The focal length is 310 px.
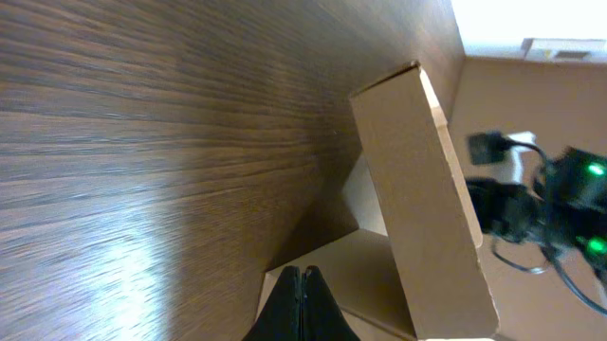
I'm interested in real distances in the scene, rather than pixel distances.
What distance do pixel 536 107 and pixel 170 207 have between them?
39.39 inches

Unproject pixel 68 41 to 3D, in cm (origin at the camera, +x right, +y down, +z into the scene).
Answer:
(-6.6, -3.7, 8.5)

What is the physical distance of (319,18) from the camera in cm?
19.1

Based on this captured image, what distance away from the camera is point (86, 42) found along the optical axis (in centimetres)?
8.9

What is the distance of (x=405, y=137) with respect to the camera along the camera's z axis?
5.59 inches

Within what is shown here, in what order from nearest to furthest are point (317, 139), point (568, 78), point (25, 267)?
1. point (25, 267)
2. point (317, 139)
3. point (568, 78)

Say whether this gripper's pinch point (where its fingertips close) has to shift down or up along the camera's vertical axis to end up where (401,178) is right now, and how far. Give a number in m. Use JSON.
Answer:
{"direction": "up", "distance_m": 0.030}

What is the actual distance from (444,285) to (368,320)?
4.6cm

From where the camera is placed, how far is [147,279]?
0.126m

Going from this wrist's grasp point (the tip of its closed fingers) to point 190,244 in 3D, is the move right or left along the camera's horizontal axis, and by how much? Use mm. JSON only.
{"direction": "left", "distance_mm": 52}

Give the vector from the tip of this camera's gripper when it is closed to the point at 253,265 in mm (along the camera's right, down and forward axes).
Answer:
(-31, 25, 95)

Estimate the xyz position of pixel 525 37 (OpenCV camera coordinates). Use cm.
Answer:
(47.9, -29.1, 66.0)

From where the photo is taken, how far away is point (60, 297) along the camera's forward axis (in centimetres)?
9.8

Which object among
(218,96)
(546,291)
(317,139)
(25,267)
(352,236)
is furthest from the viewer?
(546,291)

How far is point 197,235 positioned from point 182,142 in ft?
0.151

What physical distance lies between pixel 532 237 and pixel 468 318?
12.51 inches

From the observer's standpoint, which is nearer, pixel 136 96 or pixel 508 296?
pixel 136 96

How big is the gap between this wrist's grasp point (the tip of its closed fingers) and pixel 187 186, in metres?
0.068

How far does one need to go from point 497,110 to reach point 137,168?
99.6 cm

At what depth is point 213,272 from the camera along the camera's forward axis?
16.0 cm

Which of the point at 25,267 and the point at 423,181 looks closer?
the point at 25,267

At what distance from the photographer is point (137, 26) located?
10.0 centimetres

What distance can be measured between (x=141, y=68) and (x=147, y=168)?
3.6cm

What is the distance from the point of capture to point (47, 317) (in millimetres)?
97

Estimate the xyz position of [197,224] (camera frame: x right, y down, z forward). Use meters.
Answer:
(-0.050, 0.025, 0.143)

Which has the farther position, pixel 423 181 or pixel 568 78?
pixel 568 78

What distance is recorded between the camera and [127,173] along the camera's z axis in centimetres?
10.9
